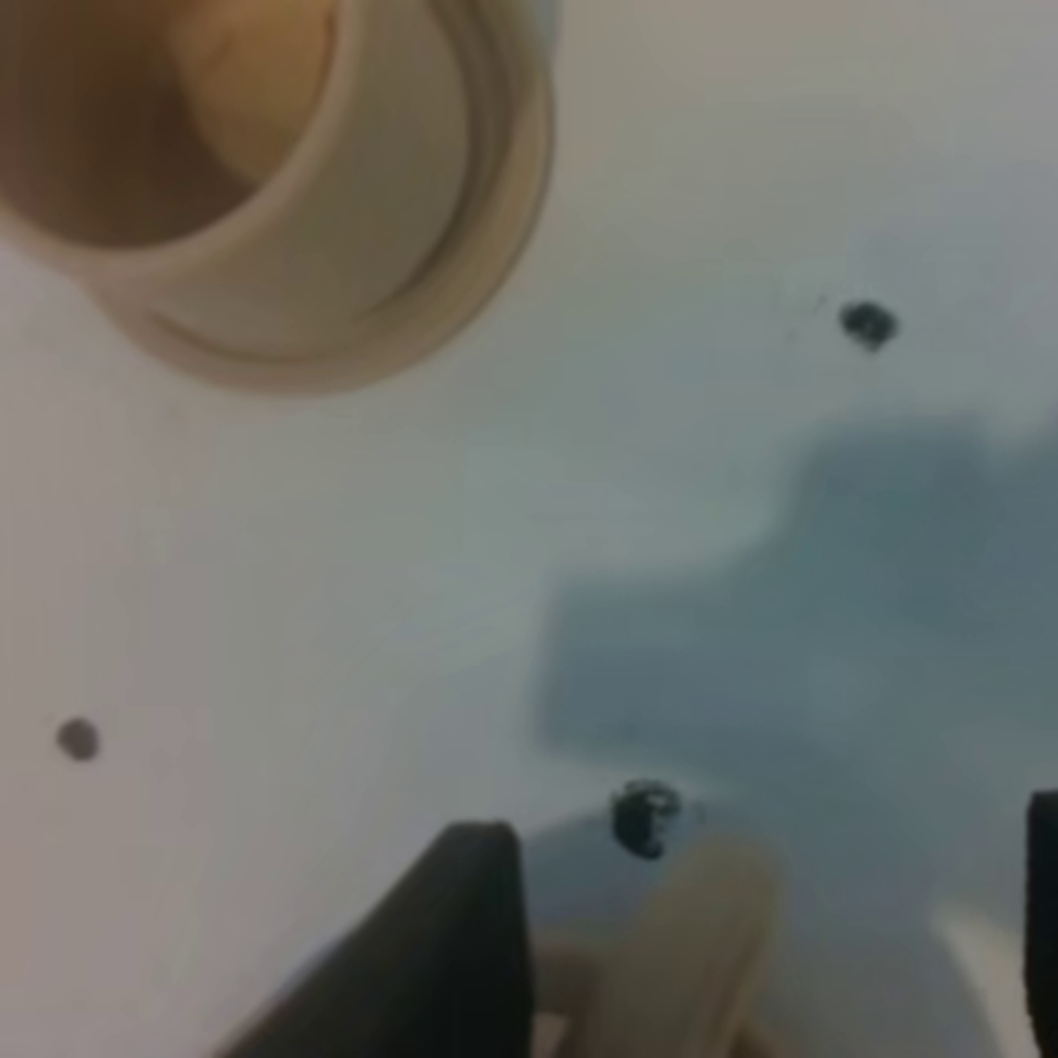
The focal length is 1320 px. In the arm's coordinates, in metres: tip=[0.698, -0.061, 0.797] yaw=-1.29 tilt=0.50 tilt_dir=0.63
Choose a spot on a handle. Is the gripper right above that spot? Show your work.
Handle: pixel (695, 929)
Where the gripper would land: (812, 800)
Gap right in the picture ≈ -0.015 m
Gap up in the picture ≈ -0.016 m
Picture right, in the arm's axes = (cos(yaw), sin(yaw)) = (cos(-1.29), sin(-1.29)) = (0.277, -0.961)
Picture up, in the arm's axes = (-sin(yaw), cos(yaw)) = (0.961, 0.277)
Move = gap right * picture right + gap up * picture up = -0.015 * (0.277, -0.961) + (-0.016) * (0.961, 0.277) = (-0.020, 0.010) m
New position = tip + move = (0.698, -0.061) + (-0.020, 0.010) = (0.678, -0.051) m
Length of the move = sqrt((-0.020)^2 + 0.010^2) = 0.022 m
Lined up (within 0.02 m)? 0.022 >= 0.02, so no
